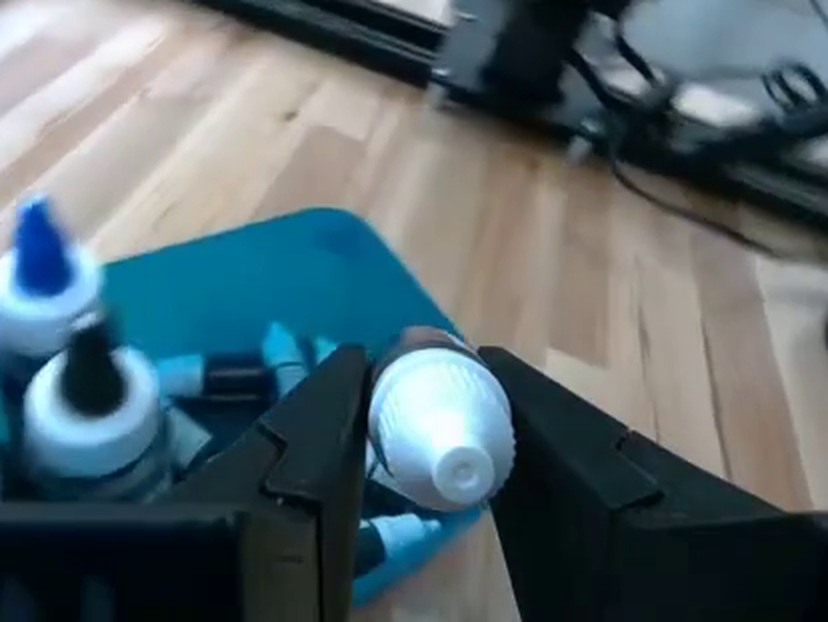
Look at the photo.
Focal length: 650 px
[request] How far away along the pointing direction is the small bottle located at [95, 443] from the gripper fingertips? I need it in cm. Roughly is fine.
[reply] 2 cm
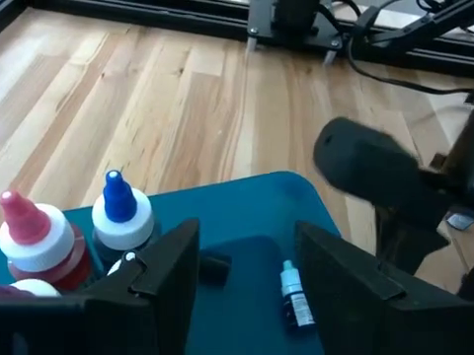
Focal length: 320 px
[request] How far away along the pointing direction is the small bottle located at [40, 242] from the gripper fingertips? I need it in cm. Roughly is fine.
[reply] 2 cm
